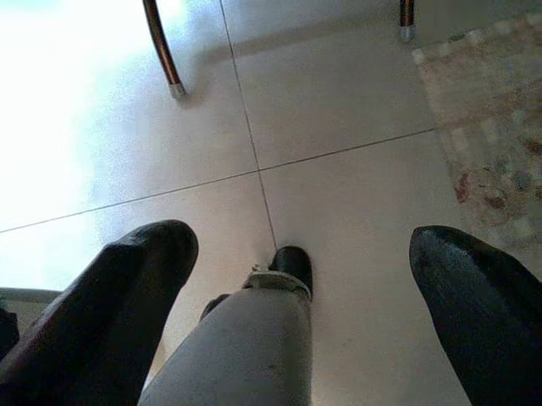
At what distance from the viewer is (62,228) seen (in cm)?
64.8

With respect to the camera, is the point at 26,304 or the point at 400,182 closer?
the point at 26,304

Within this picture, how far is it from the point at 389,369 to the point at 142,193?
1.743 ft

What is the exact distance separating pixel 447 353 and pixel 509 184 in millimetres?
623

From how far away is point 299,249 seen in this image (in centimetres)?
59.7

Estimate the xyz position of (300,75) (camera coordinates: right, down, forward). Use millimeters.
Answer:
(51, -220, 609)

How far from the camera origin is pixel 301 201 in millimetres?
605

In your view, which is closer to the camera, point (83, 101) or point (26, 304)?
point (26, 304)

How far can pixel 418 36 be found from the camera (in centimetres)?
60.1

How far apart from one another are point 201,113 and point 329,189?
270 mm

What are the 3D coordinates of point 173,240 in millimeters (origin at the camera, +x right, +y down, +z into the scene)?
(-26, 11, 90)

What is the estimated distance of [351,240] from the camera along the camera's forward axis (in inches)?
23.40

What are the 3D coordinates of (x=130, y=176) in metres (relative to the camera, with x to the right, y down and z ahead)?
(-0.261, -0.042, 0.636)

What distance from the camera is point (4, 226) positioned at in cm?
66.4

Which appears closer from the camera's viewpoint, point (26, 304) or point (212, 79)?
point (26, 304)

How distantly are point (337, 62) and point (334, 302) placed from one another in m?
0.421

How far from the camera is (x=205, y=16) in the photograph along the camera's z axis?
63.4 centimetres

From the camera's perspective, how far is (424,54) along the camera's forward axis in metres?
0.599

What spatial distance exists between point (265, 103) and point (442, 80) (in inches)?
12.25

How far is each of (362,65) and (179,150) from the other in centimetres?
35.9

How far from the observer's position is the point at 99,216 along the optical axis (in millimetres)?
641
